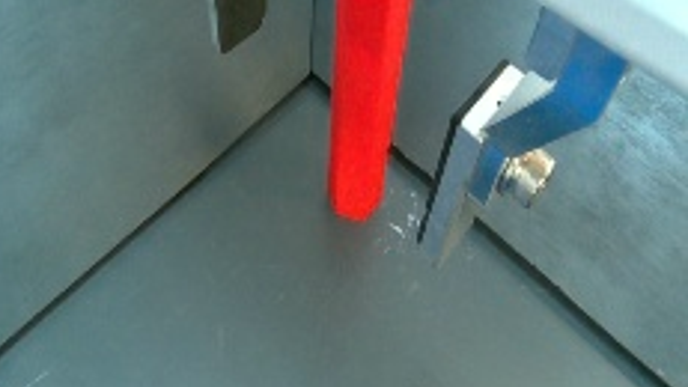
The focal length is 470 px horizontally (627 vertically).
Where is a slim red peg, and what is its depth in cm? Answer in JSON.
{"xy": [367, 81], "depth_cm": 26.9}
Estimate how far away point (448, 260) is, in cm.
33.4
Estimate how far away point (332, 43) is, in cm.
39.9
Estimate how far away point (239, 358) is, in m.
0.30
